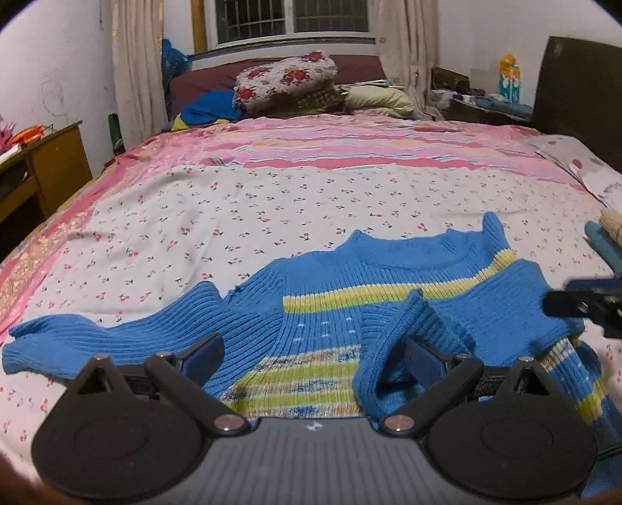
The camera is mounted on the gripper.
How far from point column 208, row 326 is point column 378, row 146, in m? Reply in plain English. Answer: About 0.623 meters.
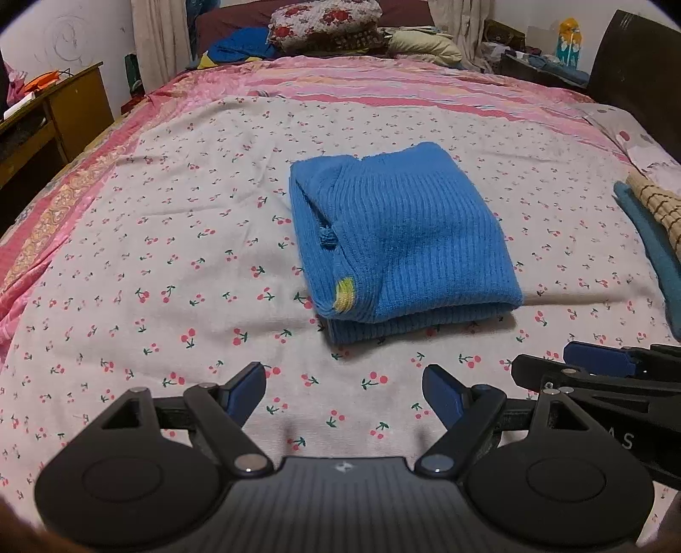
How far from point column 291, row 195 is point column 471, row 438, in m? Reply in plain English. Answer: About 0.279 meters.
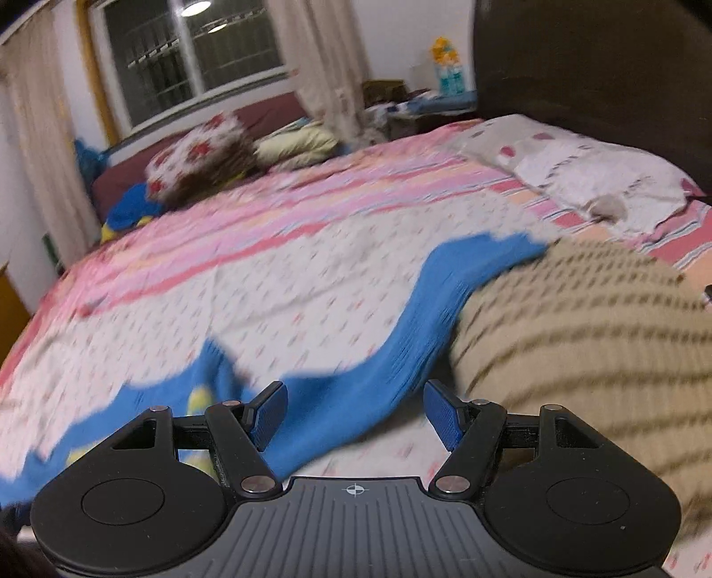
How far from point column 315, row 382 is point column 296, row 174, in m? Reply in plain English. Answer: About 0.860 meters.
